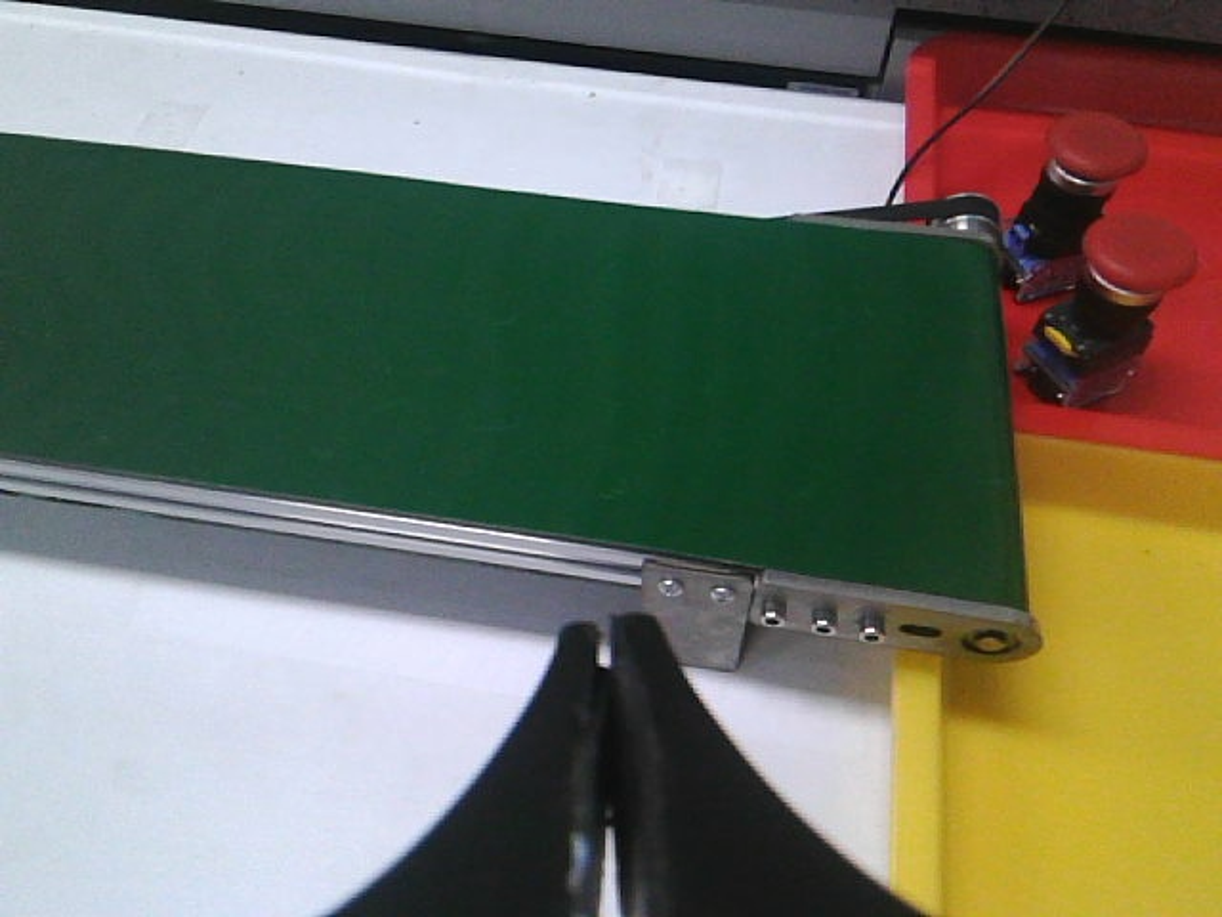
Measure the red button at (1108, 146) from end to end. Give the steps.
True size ≈ 3.5 cm
Edges: (1051, 146), (1144, 146)
Size in pixels = 1144 − 1051 = 93 px
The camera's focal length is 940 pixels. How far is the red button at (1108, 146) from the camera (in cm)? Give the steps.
Distance from the camera = focal length × true size / size in pixels = 940 × 3.5 / 93 = 35.4 cm
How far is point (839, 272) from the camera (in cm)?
34.2
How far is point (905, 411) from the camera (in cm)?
30.7
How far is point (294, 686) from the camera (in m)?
0.33
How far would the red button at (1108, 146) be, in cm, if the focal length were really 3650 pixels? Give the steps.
Distance from the camera = focal length × true size / size in pixels = 3650 × 3.5 / 93 = 137.4 cm
